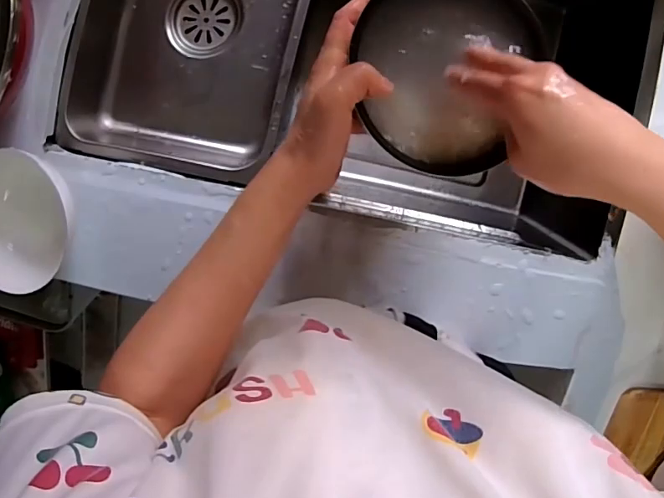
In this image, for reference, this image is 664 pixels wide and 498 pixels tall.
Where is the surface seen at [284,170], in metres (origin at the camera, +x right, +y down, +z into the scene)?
(-0.033, -0.053, 0.348)

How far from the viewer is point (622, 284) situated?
55.1cm

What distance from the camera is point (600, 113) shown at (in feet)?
0.849

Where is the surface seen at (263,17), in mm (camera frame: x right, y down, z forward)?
(-85, -270, 559)

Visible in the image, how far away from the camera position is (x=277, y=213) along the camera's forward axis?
354 mm

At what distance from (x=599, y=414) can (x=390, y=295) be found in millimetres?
354

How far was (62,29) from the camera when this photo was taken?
0.453 metres

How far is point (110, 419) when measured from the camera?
281 mm

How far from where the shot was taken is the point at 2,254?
44.5 centimetres

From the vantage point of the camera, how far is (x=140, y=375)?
0.337 m

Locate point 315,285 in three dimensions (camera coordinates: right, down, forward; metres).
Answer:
(-0.017, 0.038, 0.535)

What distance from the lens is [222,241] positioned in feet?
1.159

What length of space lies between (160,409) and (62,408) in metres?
0.084

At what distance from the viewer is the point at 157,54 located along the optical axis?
1.877 feet

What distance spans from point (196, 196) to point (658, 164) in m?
0.412
